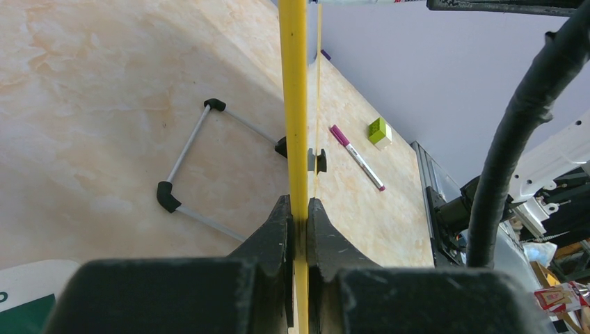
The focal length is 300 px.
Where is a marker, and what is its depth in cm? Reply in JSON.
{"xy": [335, 130], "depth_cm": 52.7}
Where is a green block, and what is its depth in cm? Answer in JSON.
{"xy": [378, 128], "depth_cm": 63.1}
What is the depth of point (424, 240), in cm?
53.6
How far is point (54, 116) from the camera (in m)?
0.21
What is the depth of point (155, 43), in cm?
33.6
